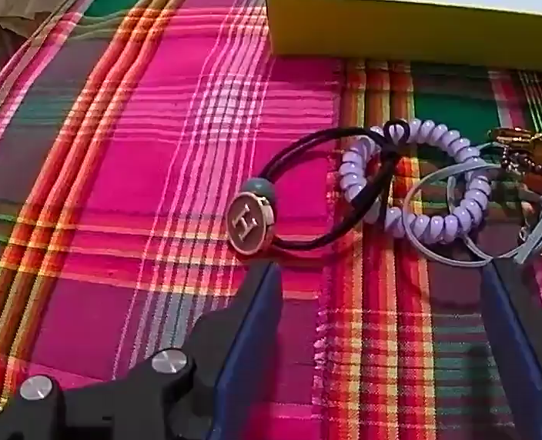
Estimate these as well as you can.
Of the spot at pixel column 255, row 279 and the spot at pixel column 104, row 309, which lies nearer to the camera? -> The spot at pixel column 255, row 279
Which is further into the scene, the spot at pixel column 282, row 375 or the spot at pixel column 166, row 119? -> The spot at pixel column 166, row 119
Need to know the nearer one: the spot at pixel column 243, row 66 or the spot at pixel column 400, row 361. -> The spot at pixel column 400, row 361
